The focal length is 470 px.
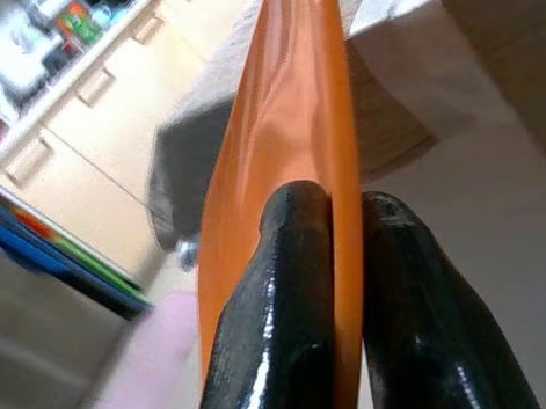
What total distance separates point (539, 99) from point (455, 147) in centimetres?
3.7

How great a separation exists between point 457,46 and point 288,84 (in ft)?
0.197

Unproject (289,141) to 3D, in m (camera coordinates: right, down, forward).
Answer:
(0.005, -0.020, 0.148)

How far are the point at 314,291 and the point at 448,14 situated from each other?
12.5 cm

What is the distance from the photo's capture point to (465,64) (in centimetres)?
15.6

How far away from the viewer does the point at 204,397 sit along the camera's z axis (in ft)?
0.197

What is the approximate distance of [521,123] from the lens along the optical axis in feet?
0.502

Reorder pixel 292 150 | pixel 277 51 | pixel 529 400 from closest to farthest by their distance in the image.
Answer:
pixel 529 400
pixel 292 150
pixel 277 51

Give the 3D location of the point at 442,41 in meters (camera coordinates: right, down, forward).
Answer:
(0.059, -0.057, 0.156)

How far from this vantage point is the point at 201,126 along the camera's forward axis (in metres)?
0.292

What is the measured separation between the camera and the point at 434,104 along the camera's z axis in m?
0.171

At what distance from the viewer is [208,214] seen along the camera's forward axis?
0.254 meters

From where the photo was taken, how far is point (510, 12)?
137 mm

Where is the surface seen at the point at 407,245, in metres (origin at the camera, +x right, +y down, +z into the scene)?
(0.020, 0.006, 0.070)

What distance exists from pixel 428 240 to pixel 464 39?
0.108 meters

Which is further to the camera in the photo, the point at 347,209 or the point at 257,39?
the point at 257,39

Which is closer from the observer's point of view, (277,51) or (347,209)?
(347,209)

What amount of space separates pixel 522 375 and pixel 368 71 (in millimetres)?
144

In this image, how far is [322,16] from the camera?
0.279ft

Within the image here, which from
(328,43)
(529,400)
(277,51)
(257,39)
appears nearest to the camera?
(529,400)

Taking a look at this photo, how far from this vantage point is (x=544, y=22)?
13.3 centimetres
